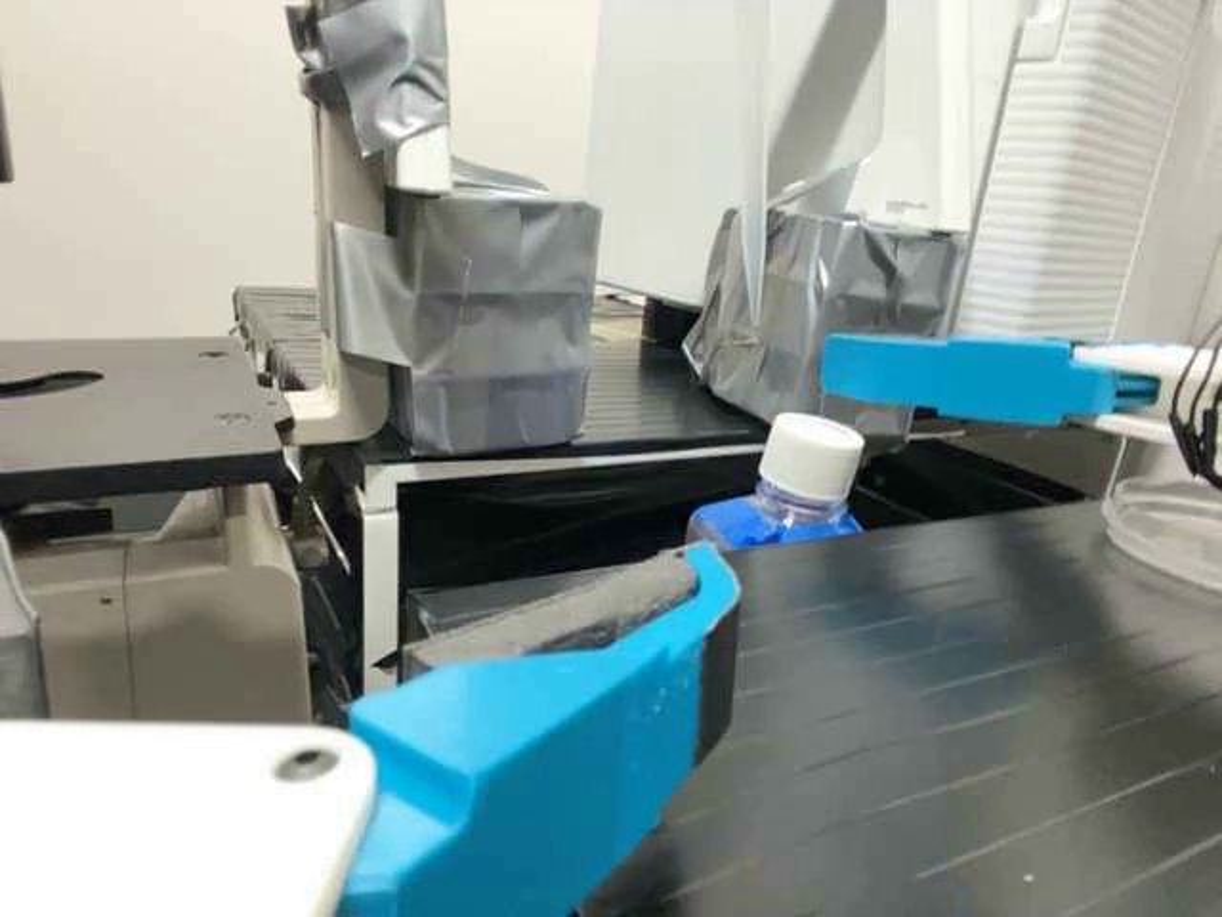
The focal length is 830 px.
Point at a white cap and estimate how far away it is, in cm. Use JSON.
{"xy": [812, 453], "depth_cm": 34.2}
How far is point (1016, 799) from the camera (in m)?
0.19
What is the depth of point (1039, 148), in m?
0.45
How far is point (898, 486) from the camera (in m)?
0.86
